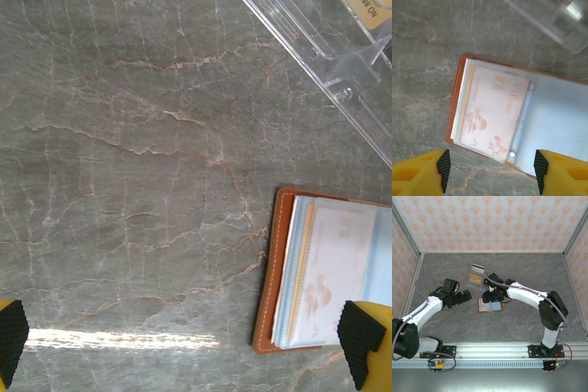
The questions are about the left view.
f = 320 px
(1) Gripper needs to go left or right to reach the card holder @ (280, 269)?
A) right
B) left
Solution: A)
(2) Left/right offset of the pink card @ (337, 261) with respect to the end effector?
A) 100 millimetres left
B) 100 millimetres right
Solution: B)
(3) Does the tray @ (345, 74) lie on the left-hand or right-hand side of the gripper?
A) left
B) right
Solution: B)
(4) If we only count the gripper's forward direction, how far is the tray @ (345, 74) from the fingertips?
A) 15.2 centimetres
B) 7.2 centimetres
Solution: A)
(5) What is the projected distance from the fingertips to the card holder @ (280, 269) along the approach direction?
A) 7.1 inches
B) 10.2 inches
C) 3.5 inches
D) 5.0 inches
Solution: C)
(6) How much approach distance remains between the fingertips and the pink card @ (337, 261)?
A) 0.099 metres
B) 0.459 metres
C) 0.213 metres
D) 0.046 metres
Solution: A)
